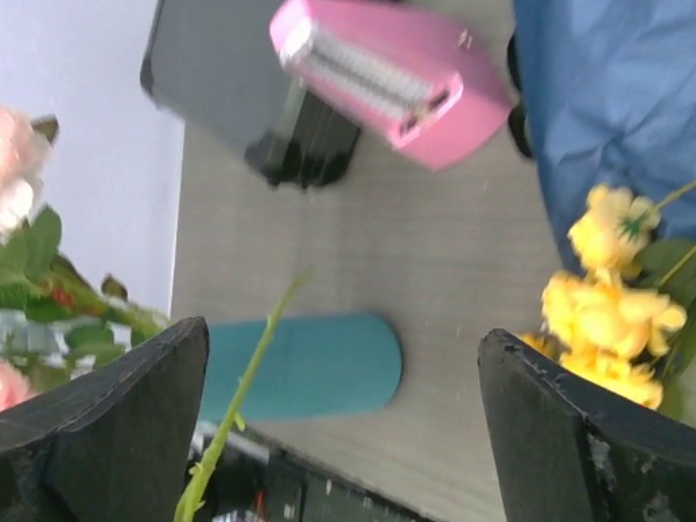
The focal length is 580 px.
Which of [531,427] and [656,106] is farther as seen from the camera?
[656,106]

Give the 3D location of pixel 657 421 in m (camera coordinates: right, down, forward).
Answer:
(0.045, 0.024, 0.084)

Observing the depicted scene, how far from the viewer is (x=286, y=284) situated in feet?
2.27

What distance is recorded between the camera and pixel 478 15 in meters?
0.52

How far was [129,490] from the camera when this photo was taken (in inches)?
3.91

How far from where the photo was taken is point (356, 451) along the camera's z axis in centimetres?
60.1

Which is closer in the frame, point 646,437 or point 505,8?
point 646,437

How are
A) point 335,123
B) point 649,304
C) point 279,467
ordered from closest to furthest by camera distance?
point 649,304
point 335,123
point 279,467

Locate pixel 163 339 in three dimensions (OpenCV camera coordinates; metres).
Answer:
(-0.040, 0.017, 0.127)

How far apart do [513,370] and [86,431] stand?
0.08 m

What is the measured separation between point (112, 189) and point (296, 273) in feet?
1.25

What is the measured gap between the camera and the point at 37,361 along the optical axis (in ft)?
1.27

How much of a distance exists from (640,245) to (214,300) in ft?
1.84

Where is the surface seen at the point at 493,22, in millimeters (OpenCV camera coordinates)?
(128, -210, 511)

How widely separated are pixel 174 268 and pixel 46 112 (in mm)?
278

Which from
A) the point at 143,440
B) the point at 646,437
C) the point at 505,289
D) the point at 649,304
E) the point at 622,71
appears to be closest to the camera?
the point at 646,437

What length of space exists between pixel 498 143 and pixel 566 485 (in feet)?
1.46

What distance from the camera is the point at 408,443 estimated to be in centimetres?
55.3

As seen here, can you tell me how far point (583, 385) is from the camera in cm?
10.0

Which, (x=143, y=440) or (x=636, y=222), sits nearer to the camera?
(x=143, y=440)

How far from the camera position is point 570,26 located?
1.380 feet

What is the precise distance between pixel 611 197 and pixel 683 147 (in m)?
0.06

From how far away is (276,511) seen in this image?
67.6cm
